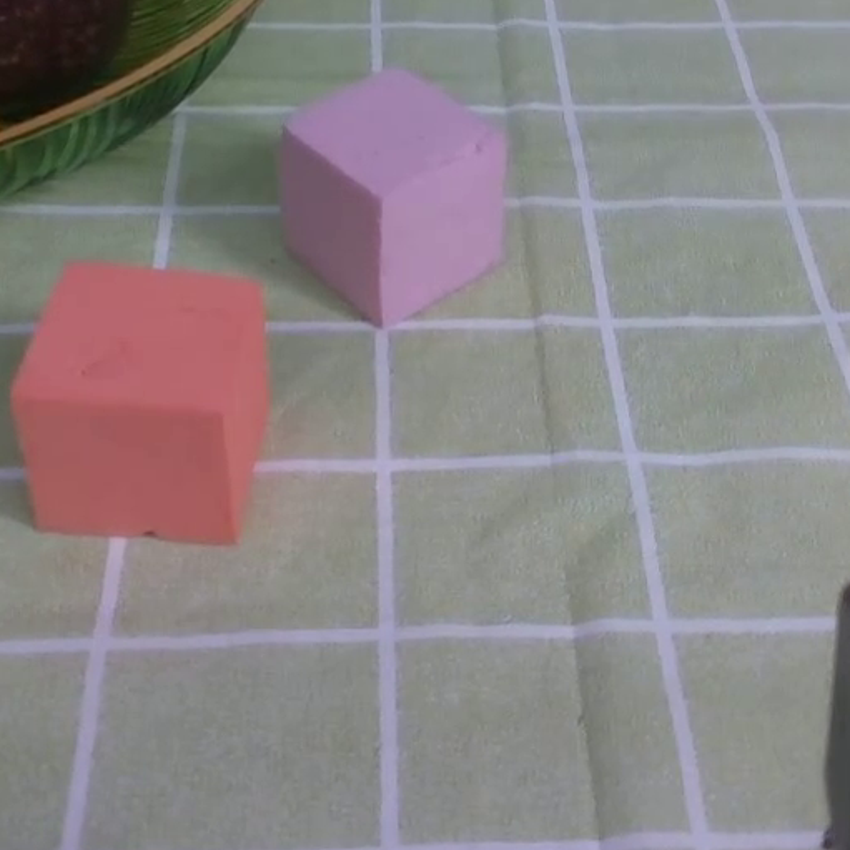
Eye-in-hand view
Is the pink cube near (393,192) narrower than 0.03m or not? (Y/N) N.
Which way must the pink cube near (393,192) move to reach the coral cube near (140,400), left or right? Left.
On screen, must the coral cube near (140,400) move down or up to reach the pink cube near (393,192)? Up.
